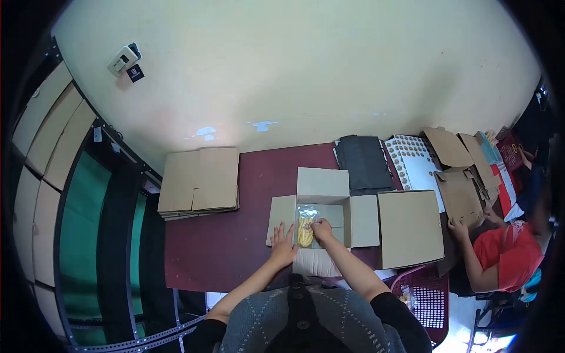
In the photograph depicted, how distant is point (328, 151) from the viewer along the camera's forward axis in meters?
0.87

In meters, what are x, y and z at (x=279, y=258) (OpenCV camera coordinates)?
(-0.017, 0.230, 0.491)

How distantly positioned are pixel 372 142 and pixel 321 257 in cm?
62.2

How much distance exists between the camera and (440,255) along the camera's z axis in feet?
1.55

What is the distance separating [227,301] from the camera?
35.4 centimetres

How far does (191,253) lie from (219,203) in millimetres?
270

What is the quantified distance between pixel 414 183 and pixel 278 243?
2.397 ft

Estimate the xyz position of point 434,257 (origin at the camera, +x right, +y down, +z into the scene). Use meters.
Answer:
(0.591, 0.310, 0.478)

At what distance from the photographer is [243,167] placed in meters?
0.84

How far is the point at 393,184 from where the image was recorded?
74.8 centimetres

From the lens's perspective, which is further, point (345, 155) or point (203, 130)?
point (345, 155)

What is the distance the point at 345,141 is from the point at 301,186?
389mm

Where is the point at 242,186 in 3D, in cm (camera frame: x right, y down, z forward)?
(-19.4, 3.2, 80.4)

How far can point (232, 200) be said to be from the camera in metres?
0.67

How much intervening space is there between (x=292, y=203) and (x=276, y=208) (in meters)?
0.06

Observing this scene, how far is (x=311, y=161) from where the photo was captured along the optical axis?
836mm

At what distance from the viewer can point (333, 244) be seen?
0.52 metres

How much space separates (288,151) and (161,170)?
2.190ft

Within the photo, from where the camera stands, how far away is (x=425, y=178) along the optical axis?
76.1cm
